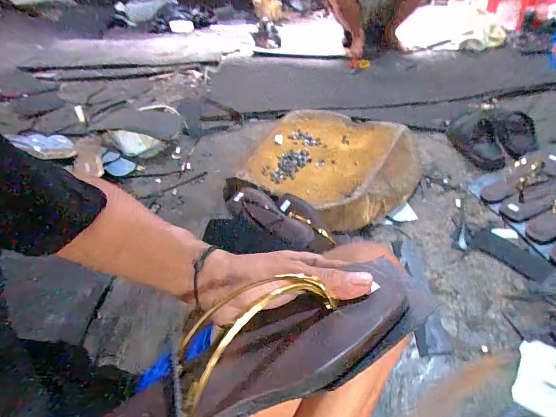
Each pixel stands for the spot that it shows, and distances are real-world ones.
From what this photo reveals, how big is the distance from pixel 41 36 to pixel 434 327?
8.718 ft

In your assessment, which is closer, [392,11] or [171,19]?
[392,11]

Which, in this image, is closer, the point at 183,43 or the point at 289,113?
the point at 289,113

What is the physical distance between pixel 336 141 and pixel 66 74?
151.9 cm

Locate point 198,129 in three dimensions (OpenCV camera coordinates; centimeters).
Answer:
(-28.8, -29.9, 133.4)

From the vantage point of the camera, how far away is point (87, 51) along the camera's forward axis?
7.011ft

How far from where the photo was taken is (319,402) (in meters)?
0.37

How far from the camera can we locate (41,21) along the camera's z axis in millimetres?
2327

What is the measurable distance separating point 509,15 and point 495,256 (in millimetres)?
1613

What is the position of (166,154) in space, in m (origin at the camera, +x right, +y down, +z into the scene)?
(-0.360, -0.182, 1.199)

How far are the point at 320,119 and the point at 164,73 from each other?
103.8 cm

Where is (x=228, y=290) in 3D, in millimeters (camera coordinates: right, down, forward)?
(-35, 63, 270)

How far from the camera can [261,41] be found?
206.9 cm

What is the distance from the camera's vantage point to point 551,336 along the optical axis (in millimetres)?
539

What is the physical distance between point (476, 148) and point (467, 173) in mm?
137

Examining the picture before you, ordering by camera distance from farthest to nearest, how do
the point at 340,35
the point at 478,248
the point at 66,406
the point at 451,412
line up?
the point at 340,35 > the point at 478,248 > the point at 451,412 > the point at 66,406

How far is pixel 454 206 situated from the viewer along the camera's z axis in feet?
2.75

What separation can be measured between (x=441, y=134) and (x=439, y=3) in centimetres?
154.9

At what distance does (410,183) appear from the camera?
2.860 feet

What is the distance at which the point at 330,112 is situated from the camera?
1.14 m

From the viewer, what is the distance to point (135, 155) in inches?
47.00

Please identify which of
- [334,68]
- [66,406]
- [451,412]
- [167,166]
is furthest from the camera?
[334,68]

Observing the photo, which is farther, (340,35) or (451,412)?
(340,35)
